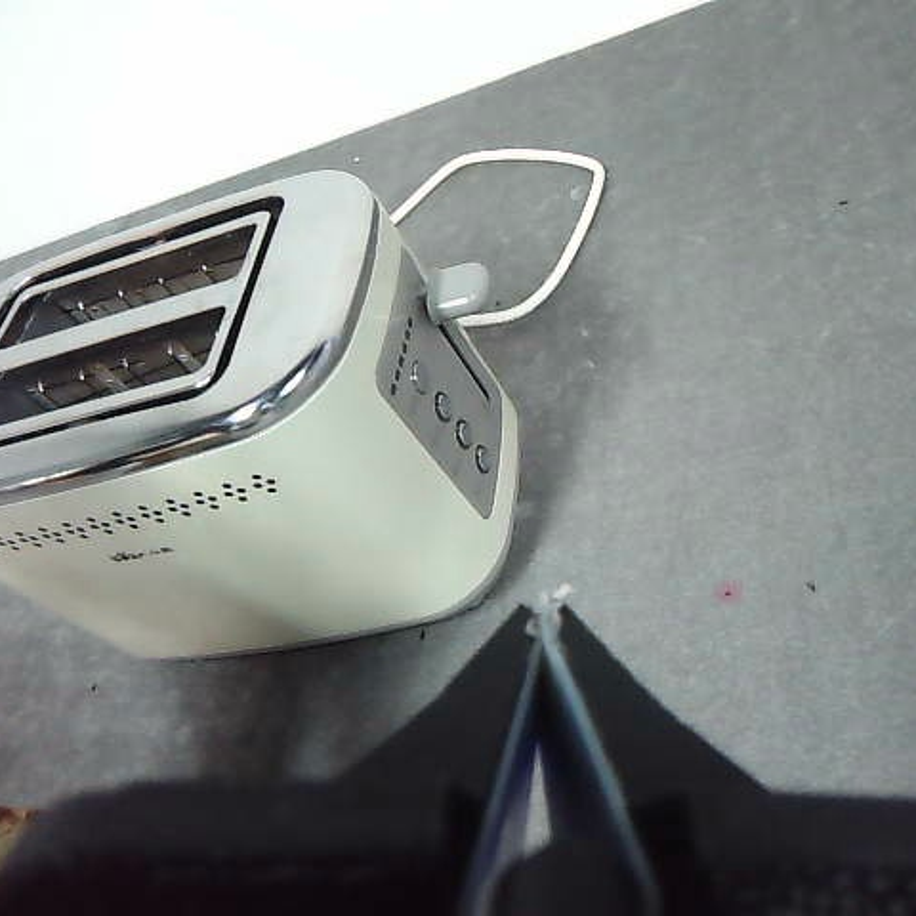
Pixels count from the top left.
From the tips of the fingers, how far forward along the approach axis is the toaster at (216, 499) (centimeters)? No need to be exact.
19cm along the approach axis.
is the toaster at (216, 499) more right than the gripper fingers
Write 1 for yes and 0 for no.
0
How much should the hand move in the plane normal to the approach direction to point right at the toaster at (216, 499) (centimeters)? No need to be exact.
Move 13cm left and 6cm down.
